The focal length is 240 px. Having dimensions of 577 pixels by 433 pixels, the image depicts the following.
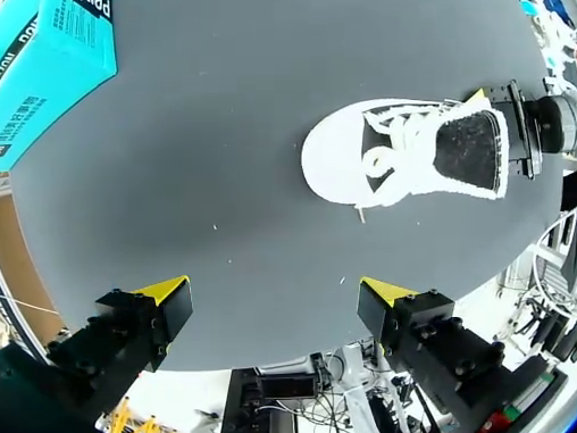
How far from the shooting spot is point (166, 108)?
0.219 meters

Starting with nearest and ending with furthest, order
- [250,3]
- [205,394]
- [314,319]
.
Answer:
[250,3], [314,319], [205,394]

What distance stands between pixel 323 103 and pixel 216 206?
0.157 m

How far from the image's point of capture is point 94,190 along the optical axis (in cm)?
23.7

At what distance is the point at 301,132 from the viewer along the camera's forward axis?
235 millimetres

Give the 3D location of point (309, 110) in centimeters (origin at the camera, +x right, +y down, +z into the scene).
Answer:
(2.3, -10.8, 22.9)

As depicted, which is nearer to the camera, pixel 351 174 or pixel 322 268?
pixel 351 174

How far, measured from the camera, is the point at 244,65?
0.698 ft

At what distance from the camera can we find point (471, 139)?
0.136 m

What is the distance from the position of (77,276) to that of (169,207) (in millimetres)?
236

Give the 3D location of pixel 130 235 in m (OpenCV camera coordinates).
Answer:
(-0.198, 0.028, 0.254)

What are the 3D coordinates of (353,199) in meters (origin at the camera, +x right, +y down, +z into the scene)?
(0.059, -0.015, 0.211)

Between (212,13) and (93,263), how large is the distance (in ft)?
1.226

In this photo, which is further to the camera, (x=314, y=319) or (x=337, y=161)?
(x=314, y=319)

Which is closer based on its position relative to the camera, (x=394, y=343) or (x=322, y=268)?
(x=394, y=343)

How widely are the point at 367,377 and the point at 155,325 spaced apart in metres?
1.278

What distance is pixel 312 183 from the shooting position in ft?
0.701

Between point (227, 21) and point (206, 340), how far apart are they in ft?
1.359

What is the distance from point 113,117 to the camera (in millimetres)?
215

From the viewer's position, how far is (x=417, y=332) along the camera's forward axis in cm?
7.0

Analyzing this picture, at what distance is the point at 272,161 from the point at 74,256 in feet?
1.111

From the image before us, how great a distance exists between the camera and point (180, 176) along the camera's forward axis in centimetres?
23.9

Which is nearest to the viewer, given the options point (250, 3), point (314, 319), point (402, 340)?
point (402, 340)
